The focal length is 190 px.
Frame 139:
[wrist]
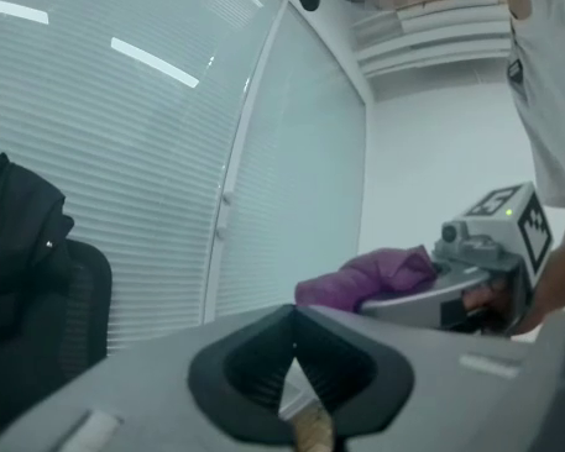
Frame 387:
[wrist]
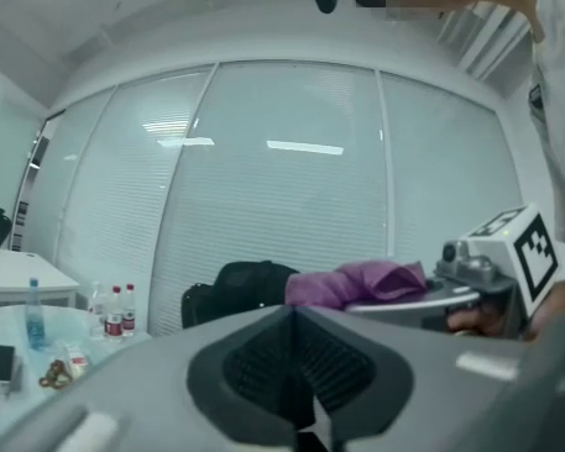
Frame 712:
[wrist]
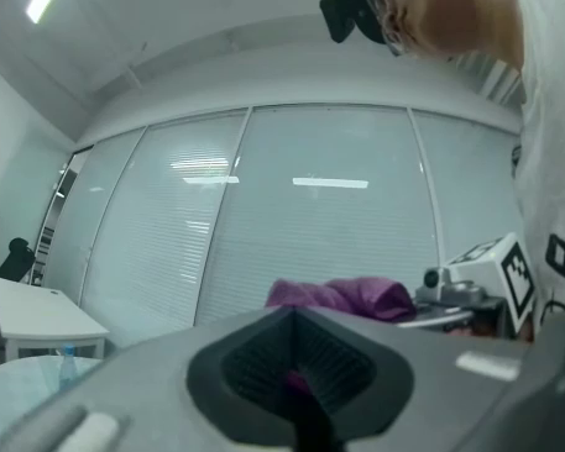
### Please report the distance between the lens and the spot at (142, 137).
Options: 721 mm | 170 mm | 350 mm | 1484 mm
1484 mm

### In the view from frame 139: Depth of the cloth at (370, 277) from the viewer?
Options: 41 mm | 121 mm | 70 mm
121 mm

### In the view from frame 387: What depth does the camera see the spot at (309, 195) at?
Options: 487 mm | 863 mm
863 mm

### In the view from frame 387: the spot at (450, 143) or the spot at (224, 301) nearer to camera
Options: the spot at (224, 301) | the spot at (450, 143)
the spot at (224, 301)

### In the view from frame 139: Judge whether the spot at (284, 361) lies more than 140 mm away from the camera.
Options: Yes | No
No

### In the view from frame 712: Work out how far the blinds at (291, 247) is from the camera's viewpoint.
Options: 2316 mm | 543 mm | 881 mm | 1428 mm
881 mm

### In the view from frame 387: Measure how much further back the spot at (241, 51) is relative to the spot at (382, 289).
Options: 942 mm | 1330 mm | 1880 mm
942 mm

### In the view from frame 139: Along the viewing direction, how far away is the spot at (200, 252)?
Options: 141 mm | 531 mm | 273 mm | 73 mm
531 mm

